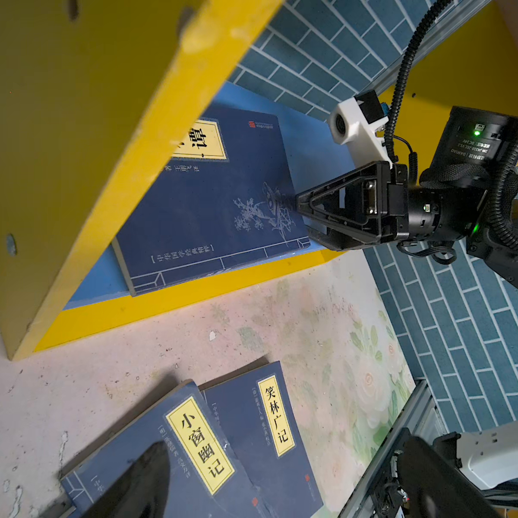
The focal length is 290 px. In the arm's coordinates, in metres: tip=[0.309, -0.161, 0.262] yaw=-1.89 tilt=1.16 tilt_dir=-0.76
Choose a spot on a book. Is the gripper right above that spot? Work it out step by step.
Book: at (214, 218)
Going straight down, the gripper lands at: (76, 458)
Offset right in the picture ≈ 0.008 m
Offset up in the picture ≈ 0.148 m
Picture right, in the arm's axes = (cos(yaw), sin(yaw)) = (cos(-1.89), sin(-1.89)) = (-0.314, -0.949)
Picture up, in the arm's axes = (-sin(yaw), cos(yaw)) = (0.949, -0.314)
Move = offset right · picture right + offset up · picture up = 0.008 · (-0.314, -0.949) + 0.148 · (0.949, -0.314) = (0.138, -0.054) m
Goal = tip + move = (0.309, -0.161) + (0.138, -0.054) = (0.447, -0.215) m
Distance to move = √(0.138² + (-0.054)²) = 0.148 m
Lined up (within 0.02 m)? 0.148 ≥ 0.02, so no
